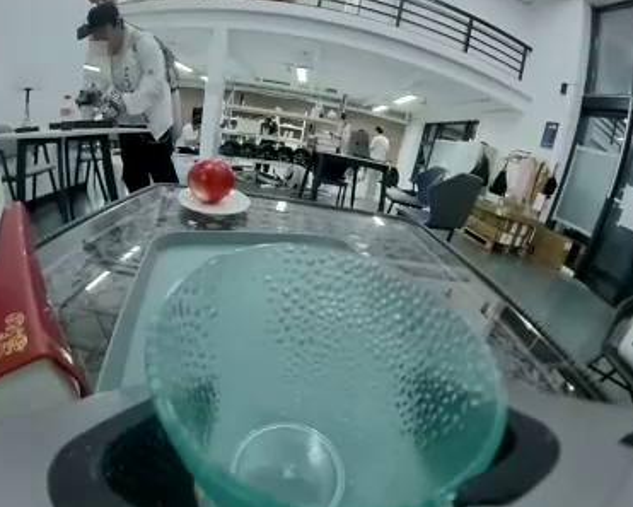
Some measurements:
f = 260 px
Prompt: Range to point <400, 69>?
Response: about 369.5 centimetres

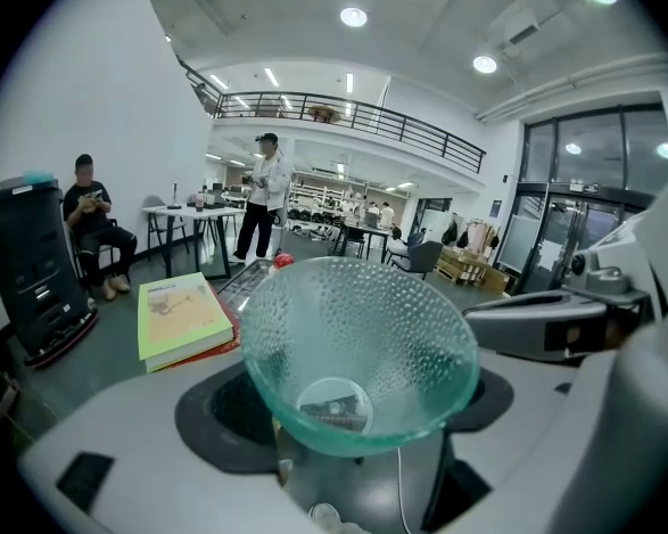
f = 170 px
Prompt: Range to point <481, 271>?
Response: about 303.7 centimetres

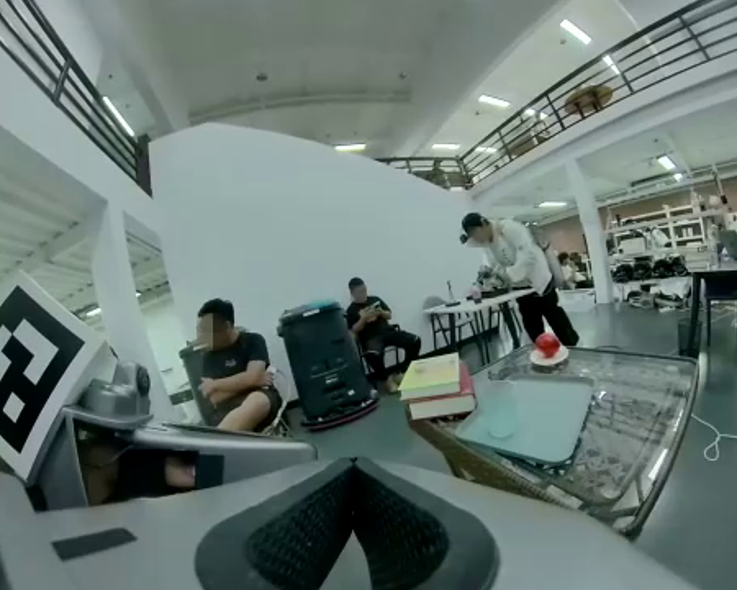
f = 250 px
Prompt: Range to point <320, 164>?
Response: about 284.8 centimetres

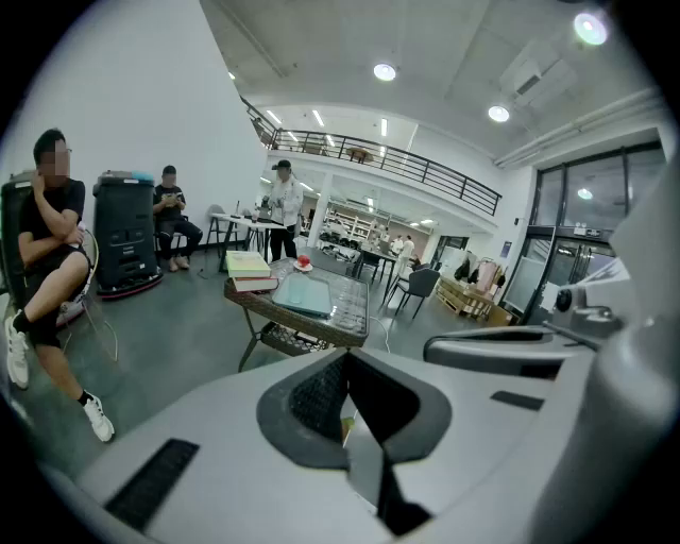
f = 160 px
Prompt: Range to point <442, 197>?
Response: about 377.3 centimetres

